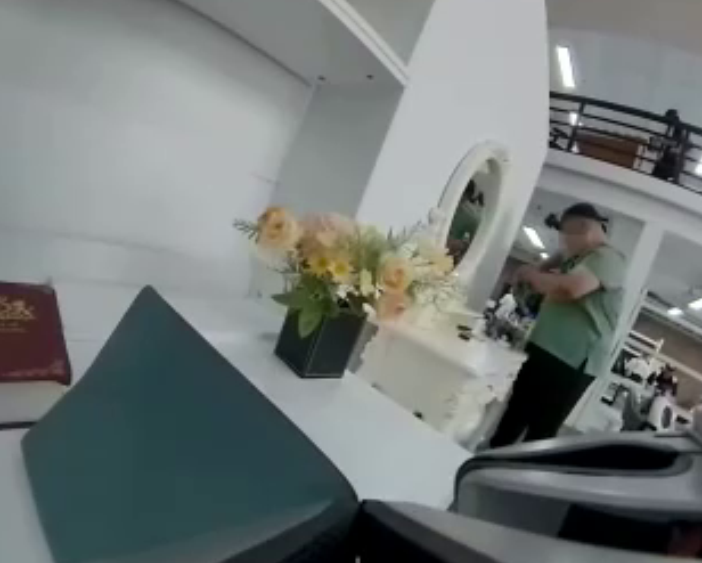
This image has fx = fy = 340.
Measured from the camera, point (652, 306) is 338 cm away.
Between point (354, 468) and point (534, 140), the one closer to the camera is point (354, 468).
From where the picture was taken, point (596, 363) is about 141 cm away.
